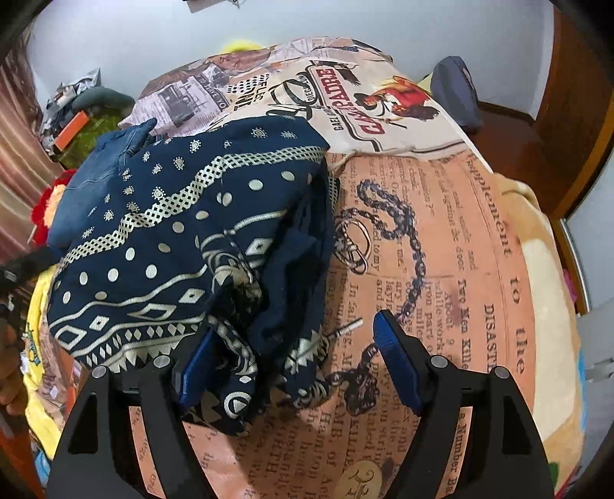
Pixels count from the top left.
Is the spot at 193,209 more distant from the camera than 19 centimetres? Nope
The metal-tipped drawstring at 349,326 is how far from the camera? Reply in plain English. About 16.4 centimetres.
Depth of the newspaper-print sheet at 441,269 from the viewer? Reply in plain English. 17.3 centimetres.
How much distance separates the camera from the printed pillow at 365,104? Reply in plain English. Estimated at 35.6 centimetres.
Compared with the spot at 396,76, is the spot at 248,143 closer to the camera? Yep
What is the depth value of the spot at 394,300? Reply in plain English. Close to 17.4 centimetres.
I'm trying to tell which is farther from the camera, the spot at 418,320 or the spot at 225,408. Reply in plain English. Looks like the spot at 418,320.
